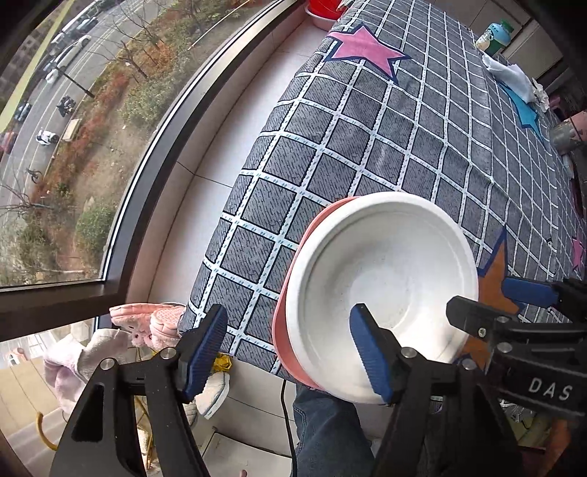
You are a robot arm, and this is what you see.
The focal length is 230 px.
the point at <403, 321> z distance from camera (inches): 6.5
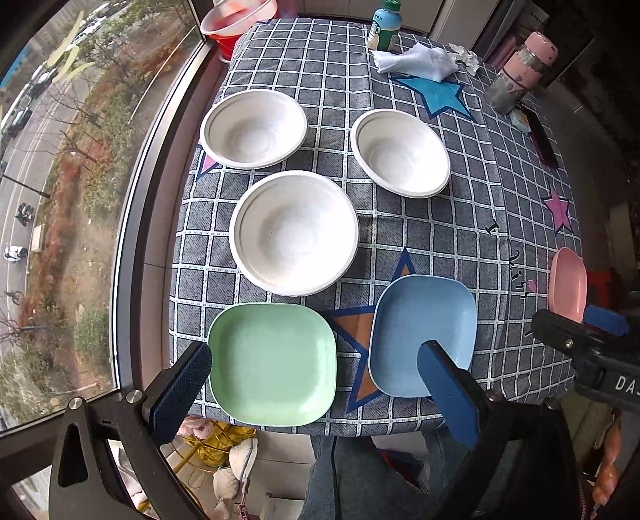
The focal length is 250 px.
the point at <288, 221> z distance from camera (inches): 11.3
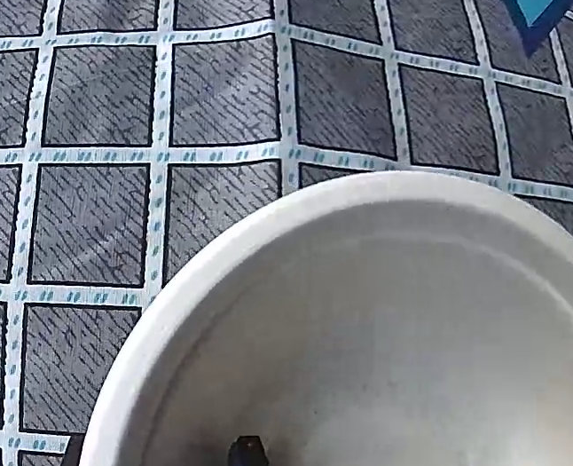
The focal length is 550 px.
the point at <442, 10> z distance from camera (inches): 8.9
